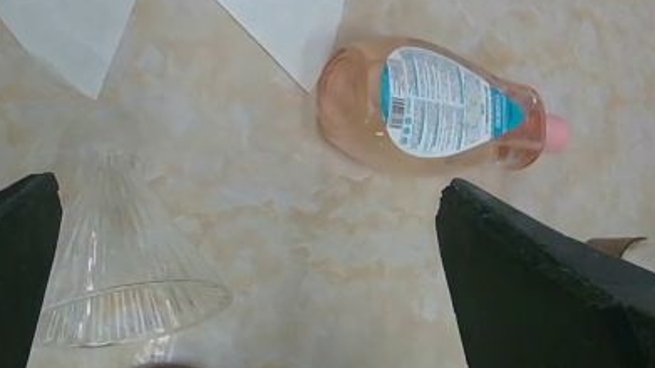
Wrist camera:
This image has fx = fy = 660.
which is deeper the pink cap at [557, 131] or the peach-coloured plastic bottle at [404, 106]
The pink cap, it's more distant.
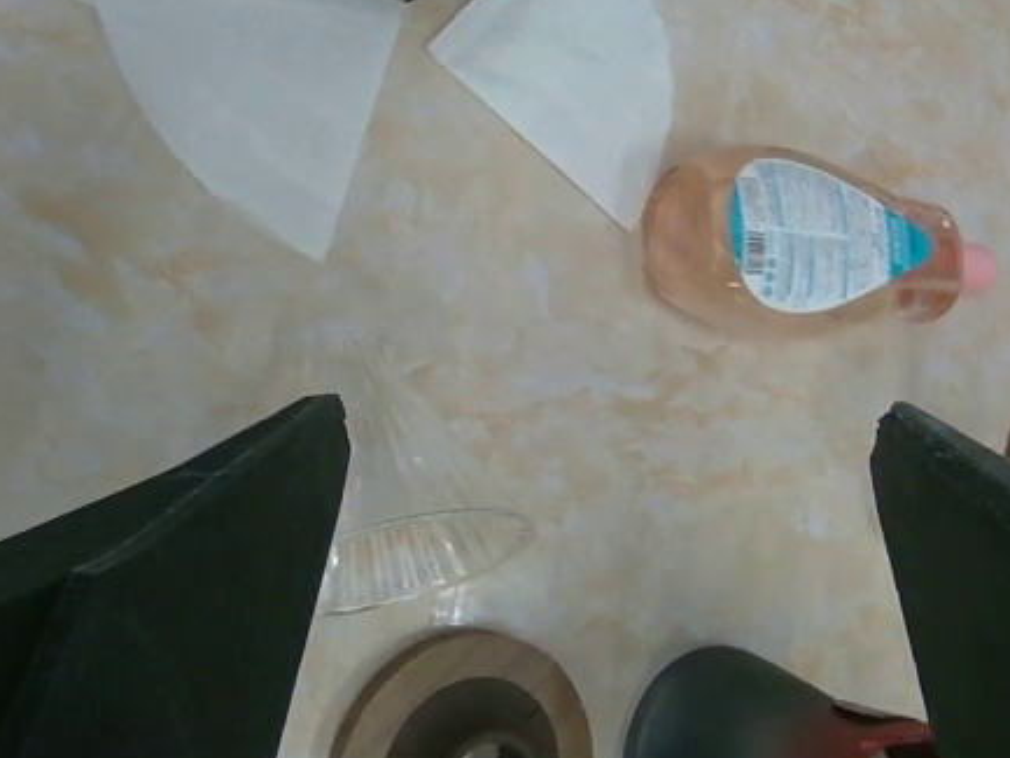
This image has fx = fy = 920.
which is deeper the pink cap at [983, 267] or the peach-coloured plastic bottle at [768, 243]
The pink cap, it's more distant.
